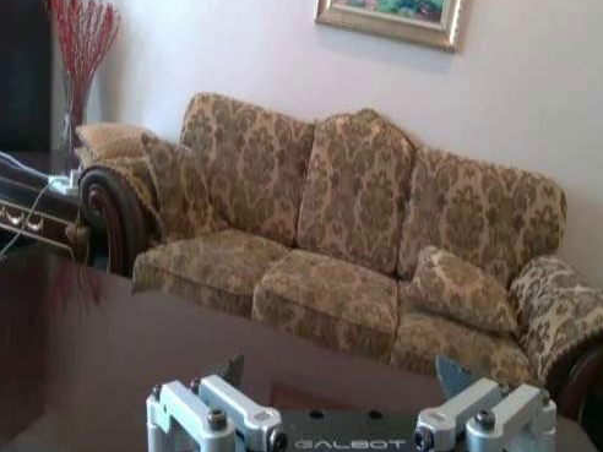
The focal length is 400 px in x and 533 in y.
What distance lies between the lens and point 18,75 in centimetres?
253.1

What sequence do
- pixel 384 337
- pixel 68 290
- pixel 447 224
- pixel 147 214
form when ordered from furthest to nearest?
pixel 447 224
pixel 147 214
pixel 384 337
pixel 68 290

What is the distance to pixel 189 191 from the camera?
187.9 centimetres

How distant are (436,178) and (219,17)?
149.1cm

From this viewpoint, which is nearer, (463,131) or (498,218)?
(498,218)

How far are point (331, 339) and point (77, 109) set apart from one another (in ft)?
6.719

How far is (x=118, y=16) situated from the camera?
2.616 m

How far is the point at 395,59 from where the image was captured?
2249 millimetres

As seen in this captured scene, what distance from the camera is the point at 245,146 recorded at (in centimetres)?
217.8

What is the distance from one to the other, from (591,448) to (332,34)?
1.933 metres

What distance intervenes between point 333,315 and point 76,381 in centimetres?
88.9

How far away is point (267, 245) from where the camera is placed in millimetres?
2008

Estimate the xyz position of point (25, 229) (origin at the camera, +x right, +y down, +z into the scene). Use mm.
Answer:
(-1330, 14, 1941)

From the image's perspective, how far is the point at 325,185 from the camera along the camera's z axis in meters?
2.096

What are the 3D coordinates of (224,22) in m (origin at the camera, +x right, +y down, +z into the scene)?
(-0.468, -0.932, 2.451)

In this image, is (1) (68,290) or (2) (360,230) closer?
(1) (68,290)

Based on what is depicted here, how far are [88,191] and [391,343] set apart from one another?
1346 mm

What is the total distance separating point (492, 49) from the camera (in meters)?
2.125

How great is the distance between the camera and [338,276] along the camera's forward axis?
176.2 centimetres

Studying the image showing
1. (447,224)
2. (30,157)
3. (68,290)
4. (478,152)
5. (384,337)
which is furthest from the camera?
(30,157)

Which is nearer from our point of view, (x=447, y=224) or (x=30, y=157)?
(x=447, y=224)

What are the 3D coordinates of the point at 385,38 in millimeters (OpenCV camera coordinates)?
(477, -801, 2251)

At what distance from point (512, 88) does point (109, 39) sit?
2455mm
